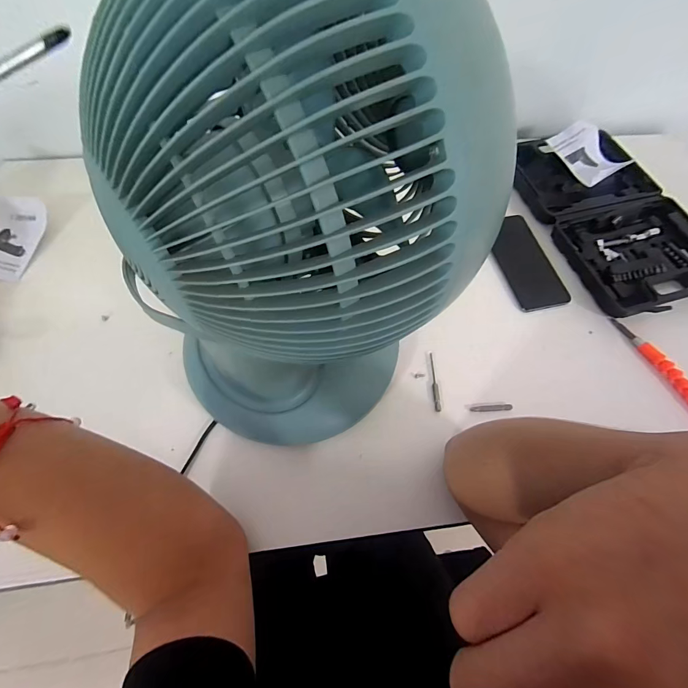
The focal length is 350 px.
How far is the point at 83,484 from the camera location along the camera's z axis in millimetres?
215

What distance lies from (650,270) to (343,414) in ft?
1.538

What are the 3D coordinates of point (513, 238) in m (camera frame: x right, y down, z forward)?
(0.297, -0.185, 0.608)

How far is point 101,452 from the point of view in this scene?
0.228 meters

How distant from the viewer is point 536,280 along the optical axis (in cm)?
59.9

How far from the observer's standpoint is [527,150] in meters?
0.552

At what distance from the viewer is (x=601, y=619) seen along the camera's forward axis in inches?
3.78

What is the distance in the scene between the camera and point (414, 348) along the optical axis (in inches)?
17.56

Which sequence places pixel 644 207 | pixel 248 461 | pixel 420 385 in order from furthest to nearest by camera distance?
pixel 644 207, pixel 420 385, pixel 248 461

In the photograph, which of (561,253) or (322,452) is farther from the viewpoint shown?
(561,253)

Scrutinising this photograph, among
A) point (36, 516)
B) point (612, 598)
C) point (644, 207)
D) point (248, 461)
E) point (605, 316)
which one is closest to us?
point (612, 598)

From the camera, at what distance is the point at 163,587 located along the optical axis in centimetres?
24.6

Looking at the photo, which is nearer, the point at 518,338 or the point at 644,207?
the point at 518,338

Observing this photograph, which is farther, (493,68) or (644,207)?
(644,207)

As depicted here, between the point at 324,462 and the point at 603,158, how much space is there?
2.147 ft

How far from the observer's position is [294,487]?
38.1cm

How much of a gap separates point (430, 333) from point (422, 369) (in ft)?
0.170

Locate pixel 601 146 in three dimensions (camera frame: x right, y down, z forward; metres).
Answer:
(0.426, -0.327, 0.575)

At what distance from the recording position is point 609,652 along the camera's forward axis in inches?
3.58

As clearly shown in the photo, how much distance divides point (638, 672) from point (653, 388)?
0.462 meters

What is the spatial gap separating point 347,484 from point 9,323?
469 mm

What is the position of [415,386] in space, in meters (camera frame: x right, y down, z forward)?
(0.086, 0.051, 0.420)

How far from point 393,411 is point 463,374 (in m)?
0.102
